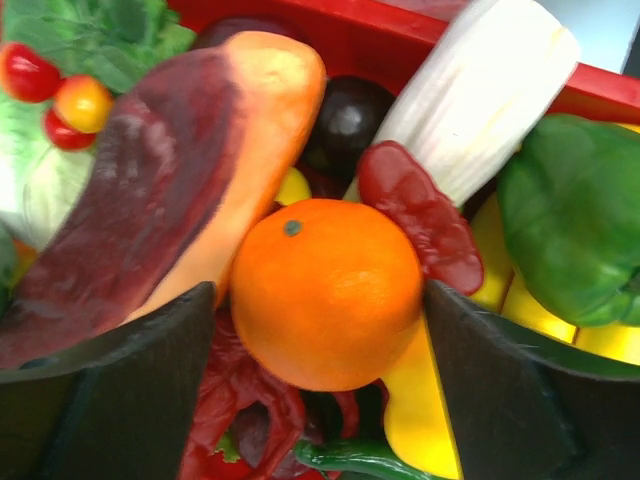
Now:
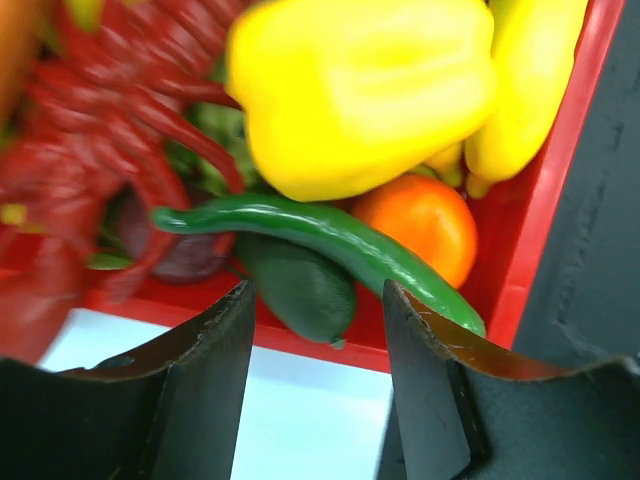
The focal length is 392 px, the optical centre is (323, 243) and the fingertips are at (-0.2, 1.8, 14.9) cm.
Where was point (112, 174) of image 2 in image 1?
[248, 395]
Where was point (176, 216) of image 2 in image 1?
[315, 455]
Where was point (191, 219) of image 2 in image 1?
[326, 459]
